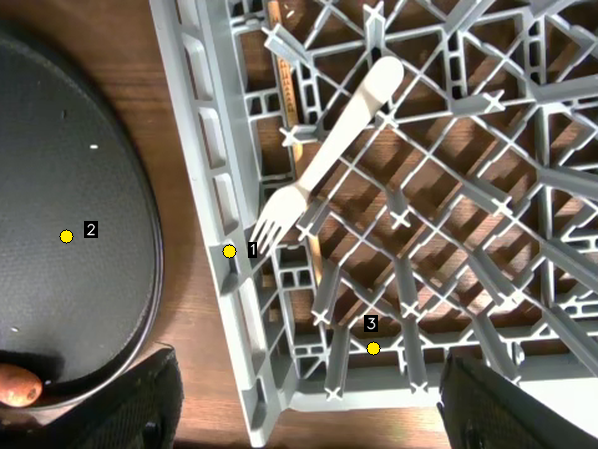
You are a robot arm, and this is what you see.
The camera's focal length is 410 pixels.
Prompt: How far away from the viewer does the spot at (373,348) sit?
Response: ~32.5 cm

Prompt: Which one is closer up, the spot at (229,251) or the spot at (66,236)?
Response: the spot at (229,251)

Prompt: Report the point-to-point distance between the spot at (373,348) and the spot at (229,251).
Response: ~15.1 cm

